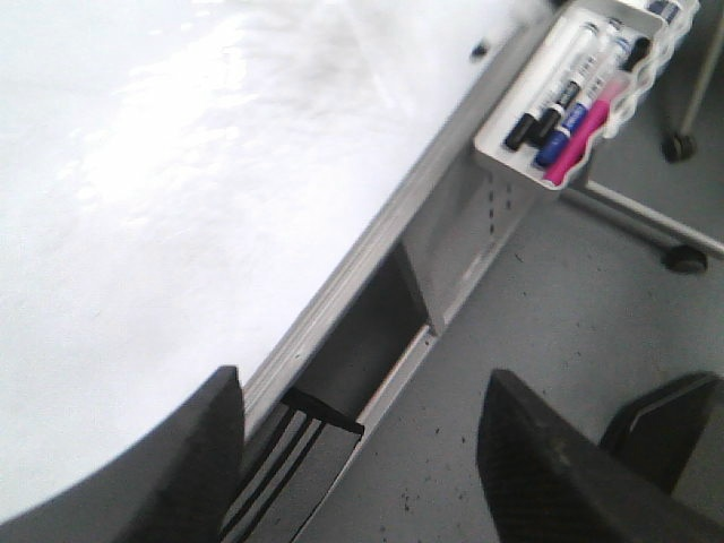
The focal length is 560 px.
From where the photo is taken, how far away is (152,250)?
25.6 centimetres

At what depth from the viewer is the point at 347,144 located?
0.296m

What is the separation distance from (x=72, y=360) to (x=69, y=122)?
102 mm

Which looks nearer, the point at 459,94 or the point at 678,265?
the point at 459,94

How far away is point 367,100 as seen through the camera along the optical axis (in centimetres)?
29.7

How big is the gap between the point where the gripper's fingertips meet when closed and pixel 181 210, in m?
0.174

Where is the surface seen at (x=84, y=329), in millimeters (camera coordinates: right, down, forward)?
(-122, 35, 247)

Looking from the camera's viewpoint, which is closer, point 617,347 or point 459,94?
point 459,94

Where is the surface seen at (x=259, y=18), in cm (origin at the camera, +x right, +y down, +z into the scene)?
(-4.9, -10.8, 26.4)

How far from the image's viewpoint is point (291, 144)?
0.281 m

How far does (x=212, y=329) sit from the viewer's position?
0.902ft

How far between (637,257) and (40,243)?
109.7 centimetres

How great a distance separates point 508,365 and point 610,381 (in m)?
0.178

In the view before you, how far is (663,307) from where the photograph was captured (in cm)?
105.5

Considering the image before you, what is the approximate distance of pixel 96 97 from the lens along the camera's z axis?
0.236m

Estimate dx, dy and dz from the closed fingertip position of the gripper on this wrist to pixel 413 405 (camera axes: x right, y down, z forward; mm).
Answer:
(98, 267, 956)

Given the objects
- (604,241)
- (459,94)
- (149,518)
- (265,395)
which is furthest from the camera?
(604,241)

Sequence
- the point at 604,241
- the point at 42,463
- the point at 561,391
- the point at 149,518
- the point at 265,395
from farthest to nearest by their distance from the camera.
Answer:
the point at 604,241
the point at 561,391
the point at 265,395
the point at 42,463
the point at 149,518

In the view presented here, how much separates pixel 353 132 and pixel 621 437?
81.8cm

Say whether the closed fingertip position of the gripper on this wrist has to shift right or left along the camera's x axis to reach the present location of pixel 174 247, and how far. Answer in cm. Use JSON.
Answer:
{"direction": "left", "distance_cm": 8.7}

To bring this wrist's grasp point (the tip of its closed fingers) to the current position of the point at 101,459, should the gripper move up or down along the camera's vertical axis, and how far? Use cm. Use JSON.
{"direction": "down", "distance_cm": 6.4}

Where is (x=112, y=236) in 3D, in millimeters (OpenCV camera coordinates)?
(-110, -5, 247)

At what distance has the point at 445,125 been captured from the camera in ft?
1.061

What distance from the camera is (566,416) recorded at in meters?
1.012

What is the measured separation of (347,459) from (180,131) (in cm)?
48.2

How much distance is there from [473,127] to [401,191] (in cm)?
6.0

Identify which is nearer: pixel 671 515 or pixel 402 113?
pixel 671 515
